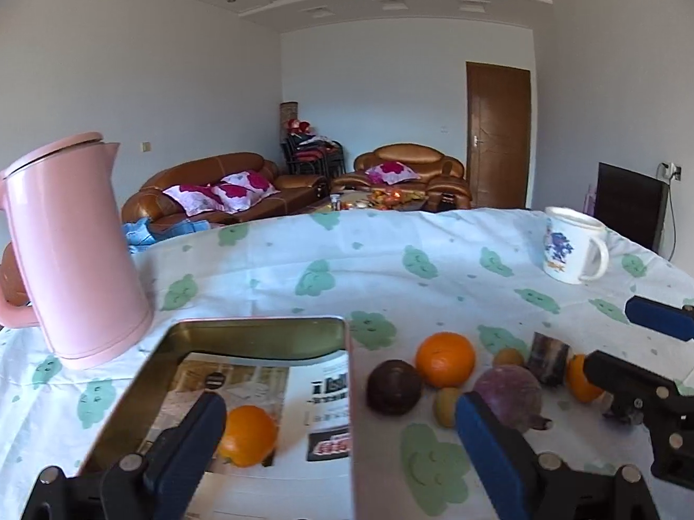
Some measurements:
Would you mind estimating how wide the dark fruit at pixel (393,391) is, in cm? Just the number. 3.8
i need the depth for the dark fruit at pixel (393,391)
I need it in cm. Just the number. 20.8
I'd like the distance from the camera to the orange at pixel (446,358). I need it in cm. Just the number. 22.1
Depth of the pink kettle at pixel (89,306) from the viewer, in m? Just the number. 0.248
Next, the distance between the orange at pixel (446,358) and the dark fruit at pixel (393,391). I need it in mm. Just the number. 47
